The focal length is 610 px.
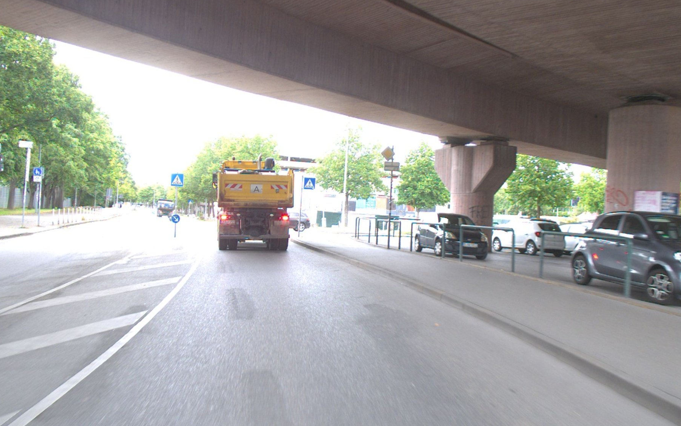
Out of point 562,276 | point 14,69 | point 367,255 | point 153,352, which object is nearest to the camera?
point 153,352

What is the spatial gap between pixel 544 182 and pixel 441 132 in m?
21.4

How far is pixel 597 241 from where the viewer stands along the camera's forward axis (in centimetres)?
1252

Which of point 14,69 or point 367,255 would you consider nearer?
point 367,255

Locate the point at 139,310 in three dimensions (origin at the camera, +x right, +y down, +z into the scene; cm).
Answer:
(-297, 137, 905)

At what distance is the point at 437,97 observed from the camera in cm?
2430

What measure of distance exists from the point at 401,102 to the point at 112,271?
12990 millimetres

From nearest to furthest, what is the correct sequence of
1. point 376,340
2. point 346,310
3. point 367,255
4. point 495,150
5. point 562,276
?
1. point 376,340
2. point 346,310
3. point 562,276
4. point 367,255
5. point 495,150

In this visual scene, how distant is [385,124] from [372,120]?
3.97 ft

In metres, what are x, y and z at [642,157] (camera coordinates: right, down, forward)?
(8.54, -1.50, 17.30)

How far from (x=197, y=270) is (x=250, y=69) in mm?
6869

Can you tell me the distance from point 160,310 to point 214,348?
8.41 feet

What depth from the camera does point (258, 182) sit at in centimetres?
2043

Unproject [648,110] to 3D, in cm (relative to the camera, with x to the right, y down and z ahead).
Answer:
(867, -274, 1725)

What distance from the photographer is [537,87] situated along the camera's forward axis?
2611 cm

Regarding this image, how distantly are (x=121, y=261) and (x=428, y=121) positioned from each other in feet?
44.6

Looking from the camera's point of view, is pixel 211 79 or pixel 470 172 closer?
pixel 211 79

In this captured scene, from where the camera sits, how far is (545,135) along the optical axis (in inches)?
1107

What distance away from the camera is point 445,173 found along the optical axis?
29.0 metres

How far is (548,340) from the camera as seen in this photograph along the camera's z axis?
22.3ft

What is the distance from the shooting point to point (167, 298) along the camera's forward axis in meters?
10.2

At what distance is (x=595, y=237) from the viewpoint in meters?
11.7

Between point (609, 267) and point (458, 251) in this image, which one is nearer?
point (609, 267)
